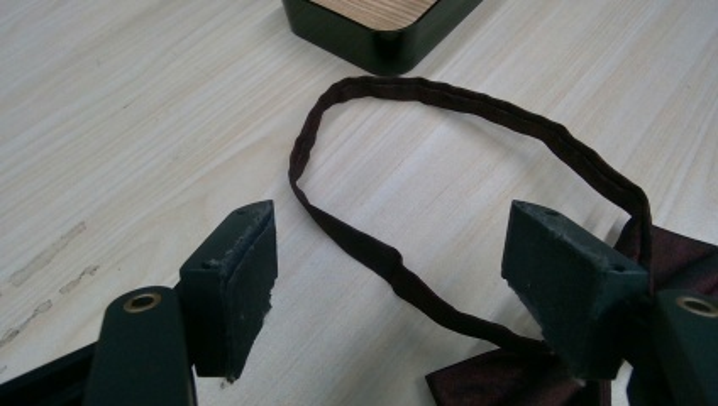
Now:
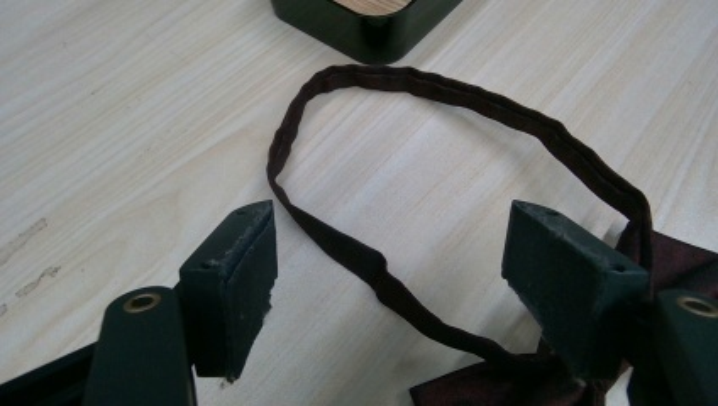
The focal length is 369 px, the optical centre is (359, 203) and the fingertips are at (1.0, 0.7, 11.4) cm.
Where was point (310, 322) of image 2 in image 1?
[331, 315]
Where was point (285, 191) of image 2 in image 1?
[305, 194]
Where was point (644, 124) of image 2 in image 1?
[645, 127]
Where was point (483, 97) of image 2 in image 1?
[490, 104]
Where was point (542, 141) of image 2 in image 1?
[547, 144]
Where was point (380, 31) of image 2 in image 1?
[391, 44]
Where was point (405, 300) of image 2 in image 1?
[421, 292]
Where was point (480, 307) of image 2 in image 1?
[491, 298]
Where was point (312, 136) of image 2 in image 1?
[329, 143]
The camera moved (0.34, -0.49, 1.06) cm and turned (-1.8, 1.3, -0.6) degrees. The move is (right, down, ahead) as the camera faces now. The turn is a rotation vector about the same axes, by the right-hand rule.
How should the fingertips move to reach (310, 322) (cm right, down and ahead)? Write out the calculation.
In image 1: (331, 315)
Lens distortion: small
Without the rotation = (331, 315) rotated by (1.8, -1.3, 0.6) degrees = (322, 302)
Disparity in y = 302 − 322 = -20 px
Pixels from centre = 302 − 203 = 99 px
Depth = (focal length × move down − pixels from centre × move ahead) ÷ disparity = (369 × (-0.49) − 99 × 1.06) ÷ (-20) = (-180.81 − 104.94) ÷ (-20) = -285.75 ÷ (-20) = 14.3 cm
Right of the camera = (x − centre x) × depth ÷ focal length = (310 − 359) × 14.3 ÷ 369 = -1.9 cm
Down from the camera = (y − centre y) × depth ÷ focal length = (322 − 203) × 14.3 ÷ 369 = 4.6 cm
From the fingertips = (right, down, depth) − fingertips = (-1.9, 4.6, 14.3) − (1.0, 0.7, 11.4) = (-2.9, 3.9, 2.9) cm
If I closed now, would that point be between the fingertips? no
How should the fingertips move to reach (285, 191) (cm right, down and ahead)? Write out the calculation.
In image 1: (305, 194)
Lens distortion: small
Without the rotation = (305, 194) rotated by (1.8, -1.3, 0.6) degrees = (297, 182)
Disparity in x = 297 − 285 = 12 px
Pixels from centre = 297 − 359 = -62 px
Depth = (focal length × move right − pixels from centre × move ahead) ÷ disparity = (369 × 0.34 − (-62) × 1.06) ÷ 12 = (125.46 − (-65.72)) ÷ 12 = 191.18 ÷ 12 = 15.9 cm
Right of the camera = (x − centre x) × depth ÷ focal length = (285 − 359) × 15.9 ÷ 369 = -3.2 cm
Down from the camera = (y − centre y) × depth ÷ focal length = (191 − 203) × 15.9 ÷ 369 = -0.5 cm
From the fingertips = (right, down, depth) − fingertips = (-3.2, -0.5, 15.9) − (1.0, 0.7, 11.4) = (-4.2, -1.2, 4.5) cm
If I closed now, would that point be between the fingertips? no
